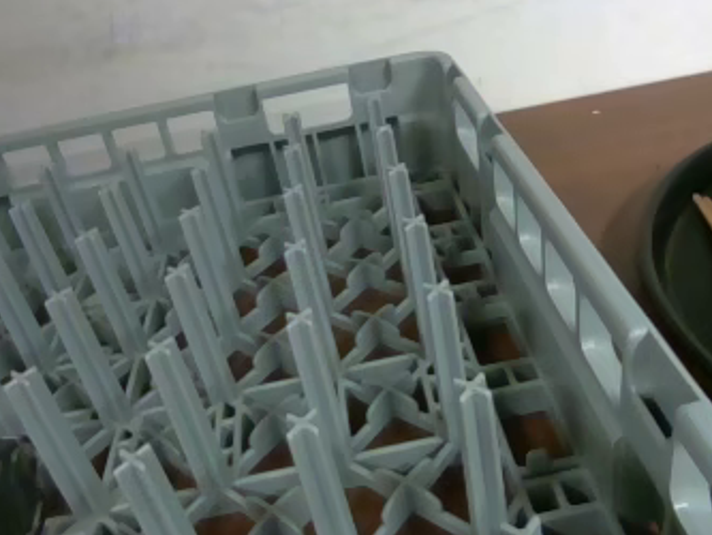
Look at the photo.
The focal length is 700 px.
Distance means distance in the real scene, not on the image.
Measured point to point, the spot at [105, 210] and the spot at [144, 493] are 25.1 cm apart.
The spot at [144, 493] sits 22.2 cm from the camera.
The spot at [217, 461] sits 29.9 cm from the camera.
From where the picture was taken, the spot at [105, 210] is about 43.2 cm away.
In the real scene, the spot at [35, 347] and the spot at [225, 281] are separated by 10.8 cm, point to point.
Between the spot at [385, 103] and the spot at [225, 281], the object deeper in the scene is the spot at [385, 103].
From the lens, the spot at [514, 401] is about 31.5 cm away.
